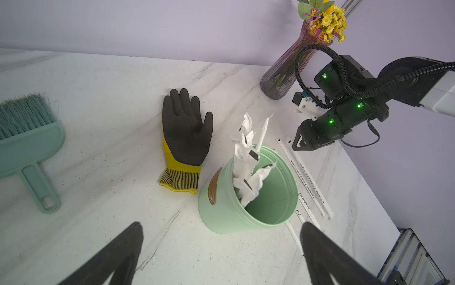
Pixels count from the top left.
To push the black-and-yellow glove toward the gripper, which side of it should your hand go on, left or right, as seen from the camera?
left
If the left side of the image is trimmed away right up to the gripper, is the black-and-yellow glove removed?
yes
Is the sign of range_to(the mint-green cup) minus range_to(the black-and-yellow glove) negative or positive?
negative
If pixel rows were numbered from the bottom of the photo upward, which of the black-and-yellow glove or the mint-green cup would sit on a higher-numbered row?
the black-and-yellow glove
